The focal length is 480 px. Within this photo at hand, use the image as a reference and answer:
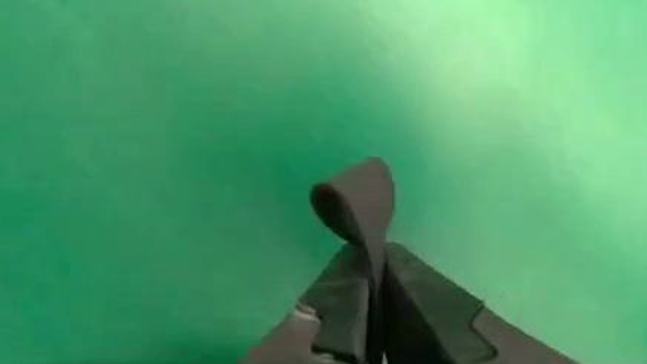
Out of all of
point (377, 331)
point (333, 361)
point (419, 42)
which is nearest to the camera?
point (333, 361)

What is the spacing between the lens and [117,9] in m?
0.125

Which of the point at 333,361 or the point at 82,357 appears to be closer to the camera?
the point at 333,361

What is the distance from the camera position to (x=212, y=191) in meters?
0.135

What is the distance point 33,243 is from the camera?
0.142 m

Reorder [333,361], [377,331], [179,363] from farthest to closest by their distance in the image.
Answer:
[179,363], [377,331], [333,361]

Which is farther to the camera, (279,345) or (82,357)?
(82,357)

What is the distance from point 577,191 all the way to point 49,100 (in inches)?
5.74

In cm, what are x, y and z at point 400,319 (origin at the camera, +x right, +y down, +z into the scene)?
(1.3, 2.3, 8.2)

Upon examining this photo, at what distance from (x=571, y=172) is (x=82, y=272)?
0.142 metres

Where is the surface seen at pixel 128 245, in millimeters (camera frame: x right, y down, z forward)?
(-56, 18, 141)

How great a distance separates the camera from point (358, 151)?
0.131m

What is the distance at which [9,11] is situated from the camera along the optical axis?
0.126 metres

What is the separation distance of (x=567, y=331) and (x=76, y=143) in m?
0.151

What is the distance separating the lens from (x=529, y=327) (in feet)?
0.464

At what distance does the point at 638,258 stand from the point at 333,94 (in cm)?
9.8

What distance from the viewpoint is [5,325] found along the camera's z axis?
14.9 cm

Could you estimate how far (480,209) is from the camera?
13.3 cm

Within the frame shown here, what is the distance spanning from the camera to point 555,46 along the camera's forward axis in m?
0.122

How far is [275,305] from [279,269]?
12mm

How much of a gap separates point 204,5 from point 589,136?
0.349 feet

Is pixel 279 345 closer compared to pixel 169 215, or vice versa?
pixel 279 345

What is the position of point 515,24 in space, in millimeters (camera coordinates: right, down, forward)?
(49, -40, 121)
